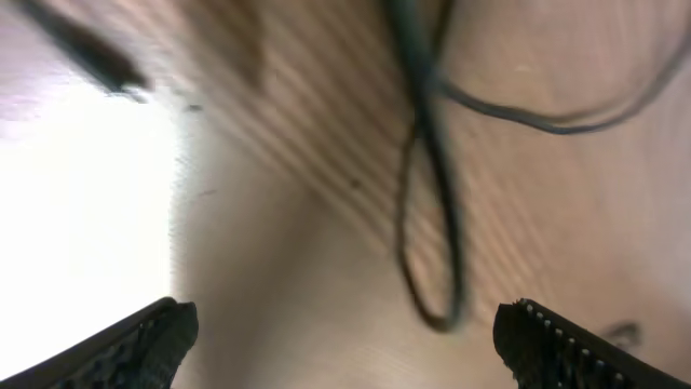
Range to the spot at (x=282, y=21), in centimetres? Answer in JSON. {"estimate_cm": 14.6}
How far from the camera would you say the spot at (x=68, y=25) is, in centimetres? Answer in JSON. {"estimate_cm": 12.3}
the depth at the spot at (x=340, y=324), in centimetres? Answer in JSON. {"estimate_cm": 26.1}
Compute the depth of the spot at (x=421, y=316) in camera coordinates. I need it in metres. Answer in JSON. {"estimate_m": 0.292}
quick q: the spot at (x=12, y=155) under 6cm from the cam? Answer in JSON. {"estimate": false}
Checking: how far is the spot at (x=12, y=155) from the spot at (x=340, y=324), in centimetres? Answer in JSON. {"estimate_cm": 21.0}
